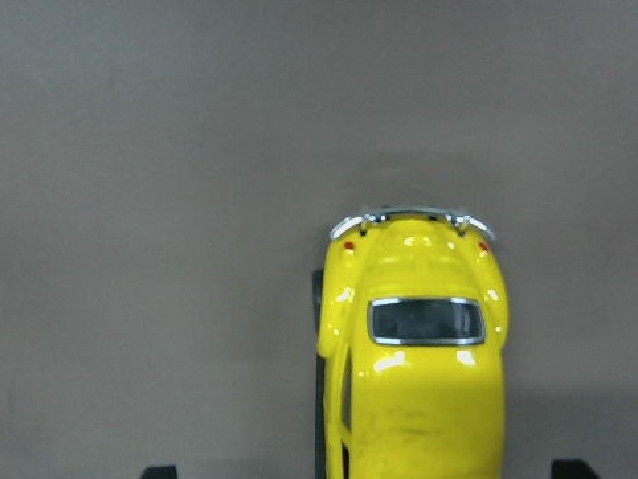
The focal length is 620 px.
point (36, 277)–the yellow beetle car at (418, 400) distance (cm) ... 10
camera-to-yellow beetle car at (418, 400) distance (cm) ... 14
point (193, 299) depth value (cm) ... 17
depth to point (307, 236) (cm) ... 17
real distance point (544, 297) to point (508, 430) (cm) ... 4
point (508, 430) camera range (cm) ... 18
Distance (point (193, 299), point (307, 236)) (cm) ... 4
